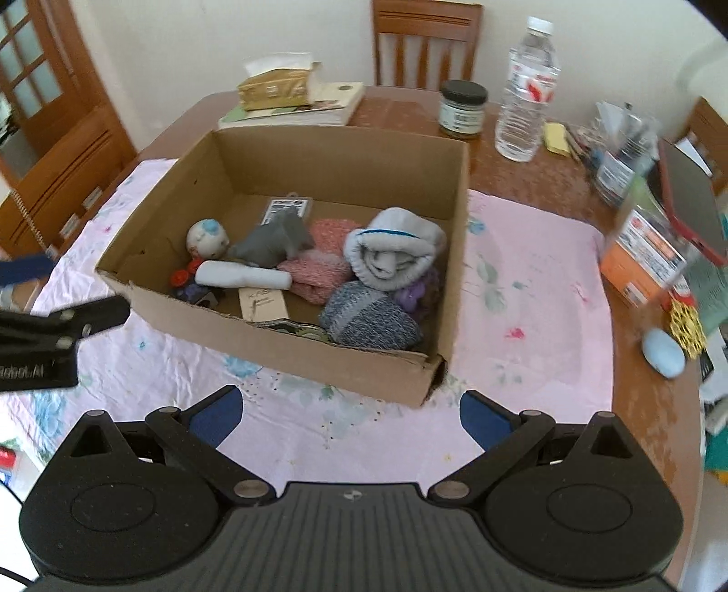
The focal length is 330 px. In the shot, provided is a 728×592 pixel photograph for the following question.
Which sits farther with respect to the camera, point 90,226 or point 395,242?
point 90,226

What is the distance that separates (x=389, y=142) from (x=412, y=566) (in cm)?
32.8

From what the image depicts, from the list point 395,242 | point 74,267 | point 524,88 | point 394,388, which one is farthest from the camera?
point 74,267

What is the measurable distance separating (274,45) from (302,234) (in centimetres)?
133.9

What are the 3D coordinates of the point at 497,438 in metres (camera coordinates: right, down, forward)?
(0.047, 0.041, 0.099)

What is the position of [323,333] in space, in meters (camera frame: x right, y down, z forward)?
(-0.024, 0.017, 0.274)

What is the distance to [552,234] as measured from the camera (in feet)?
1.13

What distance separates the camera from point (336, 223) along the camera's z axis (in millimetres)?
327

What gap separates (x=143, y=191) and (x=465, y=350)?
52.9 centimetres

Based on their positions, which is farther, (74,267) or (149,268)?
(74,267)

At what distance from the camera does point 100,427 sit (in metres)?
0.07

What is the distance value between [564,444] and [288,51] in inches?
61.17

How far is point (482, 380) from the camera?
0.887ft

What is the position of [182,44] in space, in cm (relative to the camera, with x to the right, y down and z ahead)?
(-82.1, -129.1, 109.0)

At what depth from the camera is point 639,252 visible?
0.24 meters

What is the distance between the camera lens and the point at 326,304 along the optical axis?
12.14 inches

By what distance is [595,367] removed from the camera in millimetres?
260

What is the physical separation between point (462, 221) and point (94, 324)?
9.24 inches

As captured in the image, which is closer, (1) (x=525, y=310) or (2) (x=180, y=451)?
(2) (x=180, y=451)

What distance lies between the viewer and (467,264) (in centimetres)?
33.2

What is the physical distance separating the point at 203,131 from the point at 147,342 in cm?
45.4

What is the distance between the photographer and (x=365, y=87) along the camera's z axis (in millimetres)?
577

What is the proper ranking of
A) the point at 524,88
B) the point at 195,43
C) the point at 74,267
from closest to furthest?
the point at 524,88
the point at 74,267
the point at 195,43
